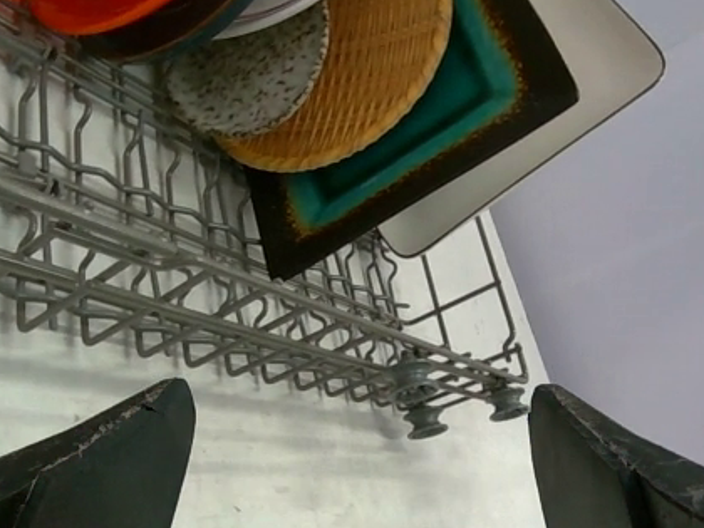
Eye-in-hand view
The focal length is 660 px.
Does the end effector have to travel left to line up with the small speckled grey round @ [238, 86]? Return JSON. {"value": true}
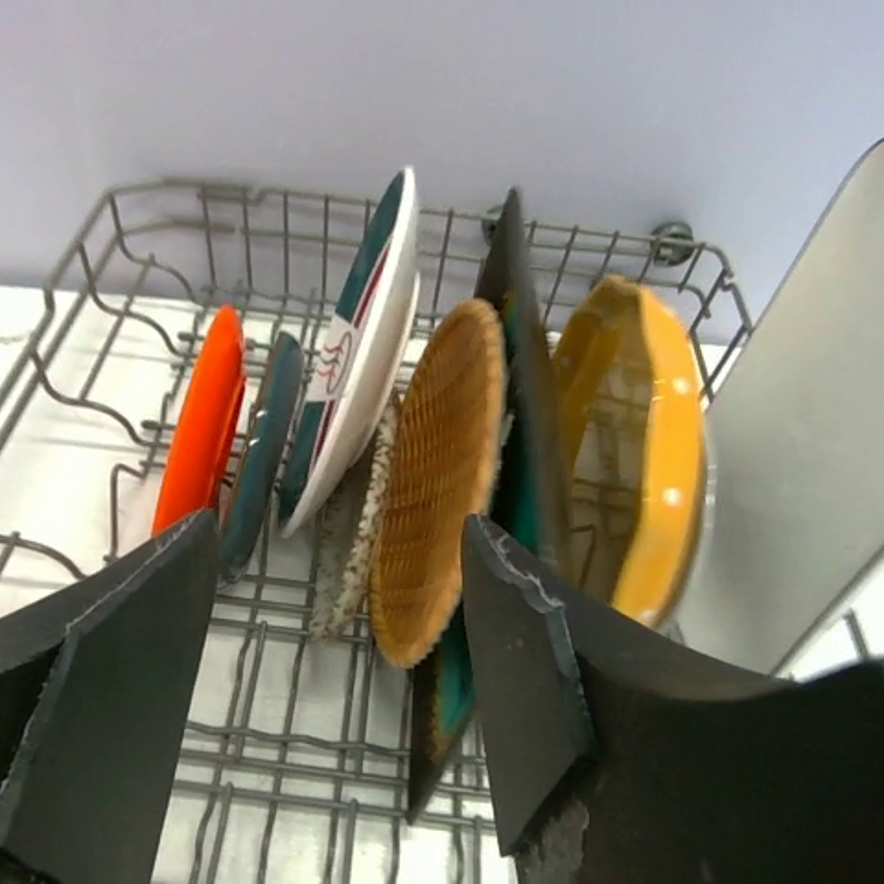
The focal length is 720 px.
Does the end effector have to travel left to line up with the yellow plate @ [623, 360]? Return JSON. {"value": false}
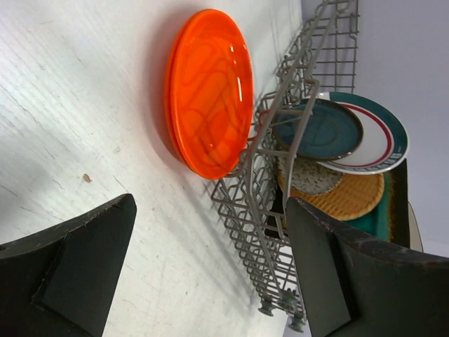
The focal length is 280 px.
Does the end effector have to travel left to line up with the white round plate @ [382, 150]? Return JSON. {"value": false}
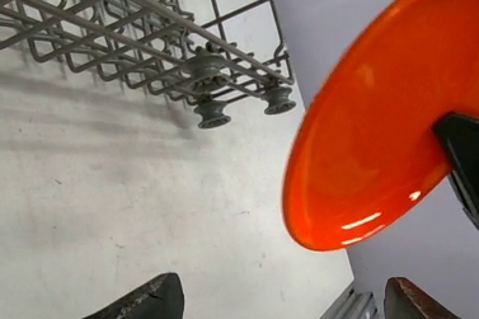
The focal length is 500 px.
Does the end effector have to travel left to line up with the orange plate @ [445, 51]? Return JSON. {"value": false}
